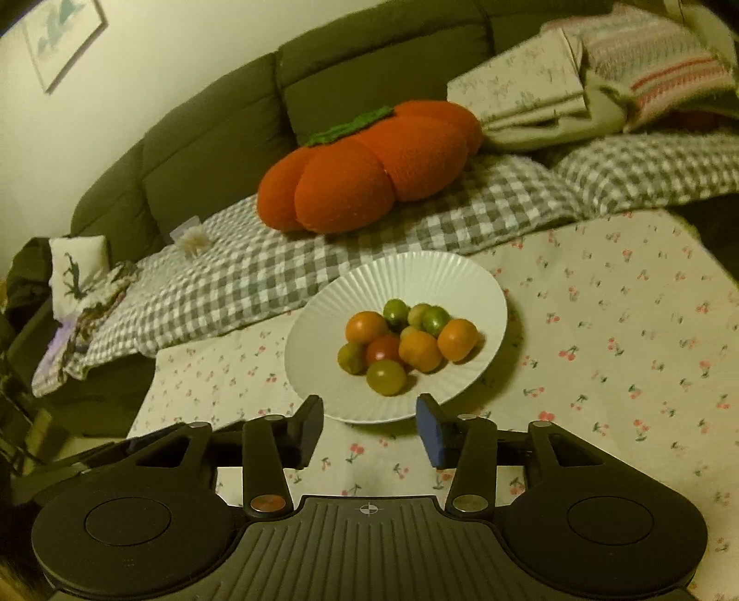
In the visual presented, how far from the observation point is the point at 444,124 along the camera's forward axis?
1.224 feet

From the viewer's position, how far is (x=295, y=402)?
1.063 feet

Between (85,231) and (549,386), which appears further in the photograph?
(85,231)

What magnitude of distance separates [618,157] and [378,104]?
1.915 feet

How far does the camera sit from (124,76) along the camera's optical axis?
80.3 cm

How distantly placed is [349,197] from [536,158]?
360 millimetres

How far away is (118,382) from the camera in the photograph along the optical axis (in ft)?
2.055

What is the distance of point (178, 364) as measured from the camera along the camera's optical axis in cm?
47.9

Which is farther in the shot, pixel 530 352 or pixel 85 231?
pixel 85 231

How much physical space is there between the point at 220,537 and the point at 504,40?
96.6 cm

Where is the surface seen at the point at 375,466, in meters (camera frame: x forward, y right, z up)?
(0.248, 0.004, -0.112)

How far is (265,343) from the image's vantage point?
431mm

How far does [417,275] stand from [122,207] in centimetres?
115.3

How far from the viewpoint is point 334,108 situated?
2.491 feet

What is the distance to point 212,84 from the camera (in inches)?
32.06

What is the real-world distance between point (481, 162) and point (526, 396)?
38.7 centimetres

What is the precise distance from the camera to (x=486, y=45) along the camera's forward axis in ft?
1.970

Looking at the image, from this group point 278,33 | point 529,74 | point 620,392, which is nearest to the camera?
point 620,392

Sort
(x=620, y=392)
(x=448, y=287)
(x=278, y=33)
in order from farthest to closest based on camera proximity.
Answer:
(x=278, y=33) > (x=448, y=287) > (x=620, y=392)

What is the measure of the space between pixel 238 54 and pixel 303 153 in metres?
0.786

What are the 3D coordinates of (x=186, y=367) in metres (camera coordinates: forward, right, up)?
(0.469, -0.281, -0.073)

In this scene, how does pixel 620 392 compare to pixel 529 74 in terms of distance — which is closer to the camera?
pixel 620 392

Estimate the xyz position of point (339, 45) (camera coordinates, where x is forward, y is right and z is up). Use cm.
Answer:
(67.9, -8.1, 70.6)
